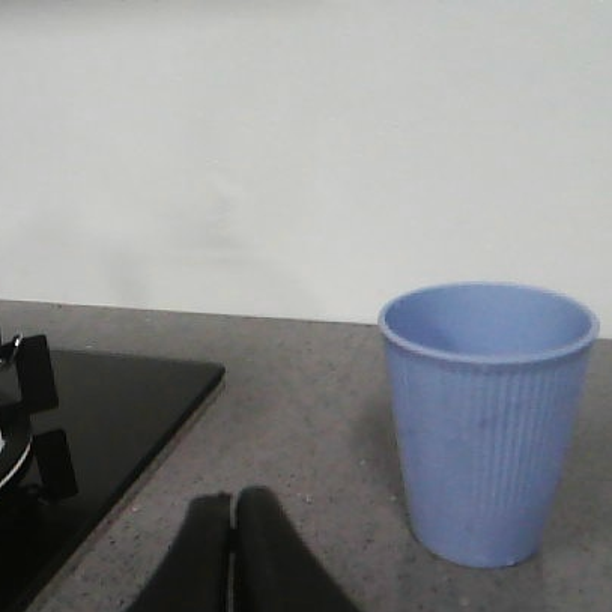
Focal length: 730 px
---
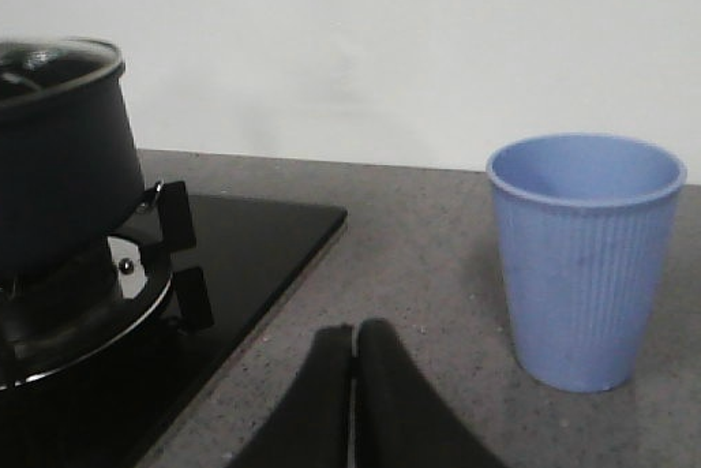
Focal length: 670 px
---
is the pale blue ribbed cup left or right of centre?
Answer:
right
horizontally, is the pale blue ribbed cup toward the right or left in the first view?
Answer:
right
